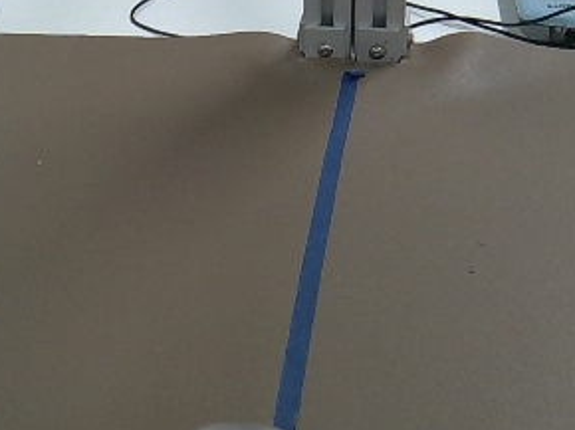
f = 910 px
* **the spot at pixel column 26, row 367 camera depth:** 40.7 centimeters.
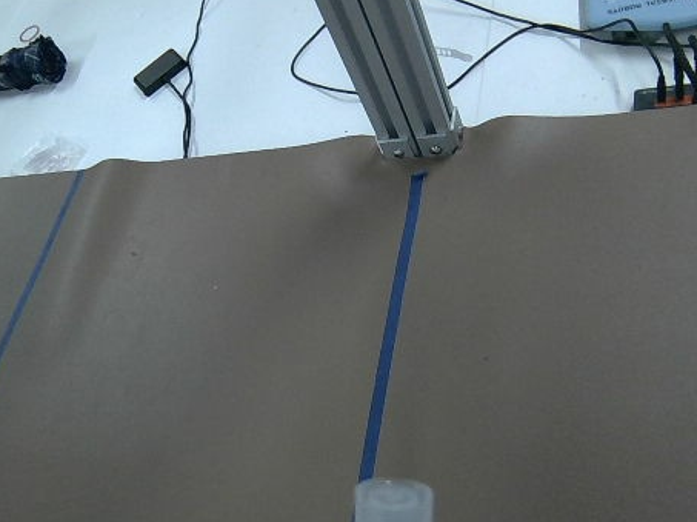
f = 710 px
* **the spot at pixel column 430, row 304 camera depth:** 53.6 centimeters.
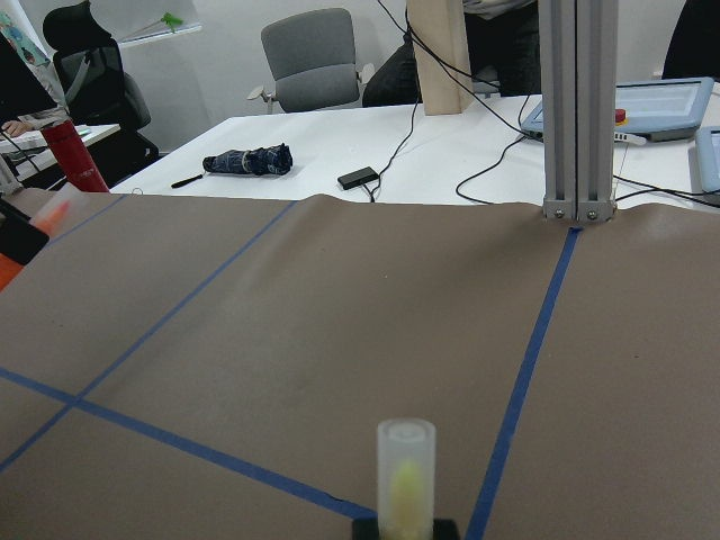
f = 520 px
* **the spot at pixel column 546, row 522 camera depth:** 31.1 centimeters.
